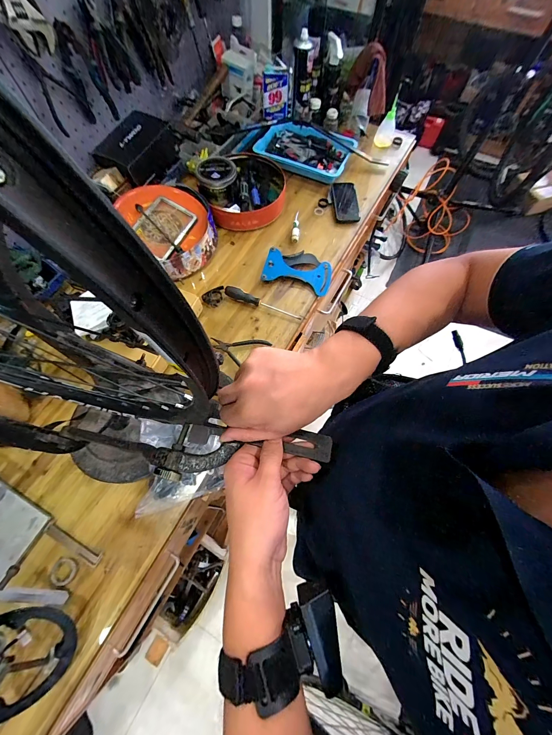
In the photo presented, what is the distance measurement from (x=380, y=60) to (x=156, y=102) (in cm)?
81.4

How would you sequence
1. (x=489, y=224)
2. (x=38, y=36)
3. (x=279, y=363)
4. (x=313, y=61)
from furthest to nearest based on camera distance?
(x=489, y=224), (x=313, y=61), (x=38, y=36), (x=279, y=363)

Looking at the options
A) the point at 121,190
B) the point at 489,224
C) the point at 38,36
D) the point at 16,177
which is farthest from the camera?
the point at 489,224

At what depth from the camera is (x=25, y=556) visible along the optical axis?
22.80 inches

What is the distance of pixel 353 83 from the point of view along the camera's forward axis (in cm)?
108.4

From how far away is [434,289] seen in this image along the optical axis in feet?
1.079

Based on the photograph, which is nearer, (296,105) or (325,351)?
(325,351)

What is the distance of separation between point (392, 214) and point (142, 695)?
2.622 metres

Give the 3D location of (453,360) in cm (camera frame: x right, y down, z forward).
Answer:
(28.2, -1.1, 45.7)

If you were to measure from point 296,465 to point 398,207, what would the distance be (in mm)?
2024

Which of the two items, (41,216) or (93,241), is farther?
(93,241)

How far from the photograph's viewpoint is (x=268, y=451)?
0.947ft

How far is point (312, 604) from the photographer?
24.1 cm

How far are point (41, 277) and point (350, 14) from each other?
1353 mm

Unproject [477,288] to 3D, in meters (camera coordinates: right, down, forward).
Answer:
(0.226, -0.089, 0.322)

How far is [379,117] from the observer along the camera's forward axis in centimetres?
114.3

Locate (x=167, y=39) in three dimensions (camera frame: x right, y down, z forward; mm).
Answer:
(-323, -978, 856)

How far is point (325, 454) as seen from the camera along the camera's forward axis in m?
0.301

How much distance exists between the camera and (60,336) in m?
0.387

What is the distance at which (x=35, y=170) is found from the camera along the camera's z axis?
742 mm

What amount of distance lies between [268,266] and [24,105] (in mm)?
653

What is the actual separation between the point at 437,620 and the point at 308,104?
1425 millimetres

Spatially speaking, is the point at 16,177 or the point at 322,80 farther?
the point at 322,80
